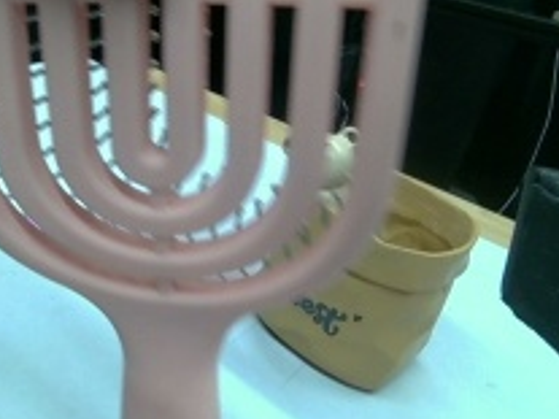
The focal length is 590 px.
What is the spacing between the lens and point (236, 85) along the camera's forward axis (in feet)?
0.222

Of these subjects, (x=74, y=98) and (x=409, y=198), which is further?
(x=409, y=198)

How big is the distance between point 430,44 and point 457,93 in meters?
0.149

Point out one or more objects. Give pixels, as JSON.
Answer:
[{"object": "brush handle", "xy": [168, 385]}]

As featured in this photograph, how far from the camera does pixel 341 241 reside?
77 mm

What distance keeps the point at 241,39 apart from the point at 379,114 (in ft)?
0.058

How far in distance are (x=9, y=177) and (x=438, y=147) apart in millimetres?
1715

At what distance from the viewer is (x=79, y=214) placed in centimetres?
8.7

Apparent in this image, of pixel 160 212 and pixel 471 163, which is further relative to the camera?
pixel 471 163

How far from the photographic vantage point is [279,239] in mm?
76

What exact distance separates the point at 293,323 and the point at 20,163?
0.708ft

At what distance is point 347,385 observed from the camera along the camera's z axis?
278 mm

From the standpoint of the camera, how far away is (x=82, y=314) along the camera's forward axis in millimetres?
270

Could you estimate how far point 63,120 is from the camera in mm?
70

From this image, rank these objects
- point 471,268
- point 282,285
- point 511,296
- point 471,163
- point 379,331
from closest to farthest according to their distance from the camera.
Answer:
point 282,285
point 511,296
point 379,331
point 471,268
point 471,163

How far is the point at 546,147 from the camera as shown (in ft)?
5.402

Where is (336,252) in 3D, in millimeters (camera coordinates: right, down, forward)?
(7, 5, 79)

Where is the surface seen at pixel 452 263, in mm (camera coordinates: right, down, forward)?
(65, 20, 248)
